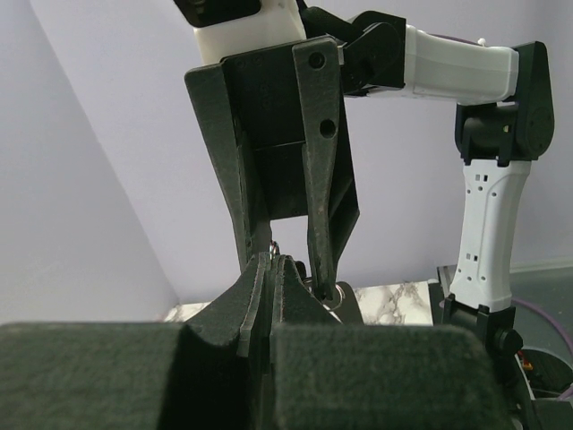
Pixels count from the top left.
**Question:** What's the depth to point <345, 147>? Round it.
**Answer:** 0.19 m.

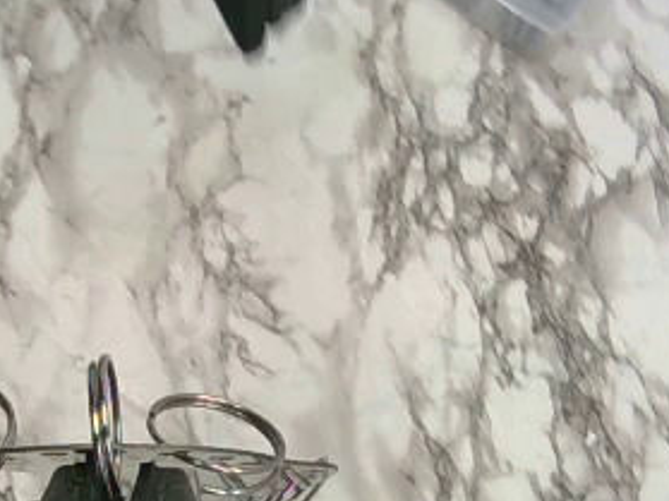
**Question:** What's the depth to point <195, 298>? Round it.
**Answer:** 0.51 m.

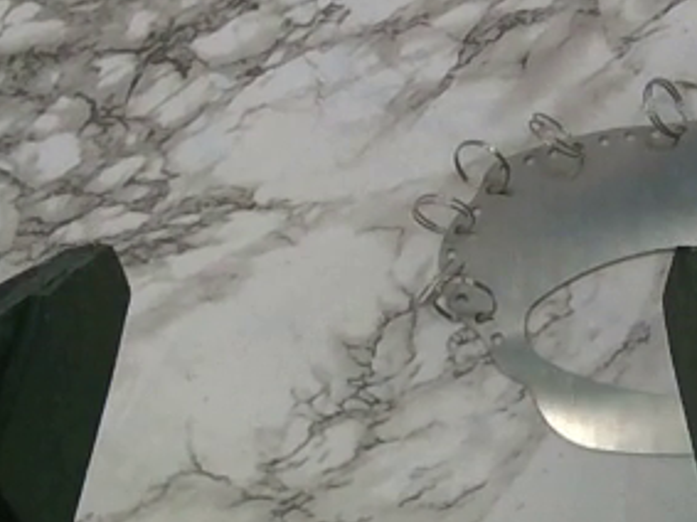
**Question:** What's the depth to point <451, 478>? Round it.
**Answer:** 0.33 m.

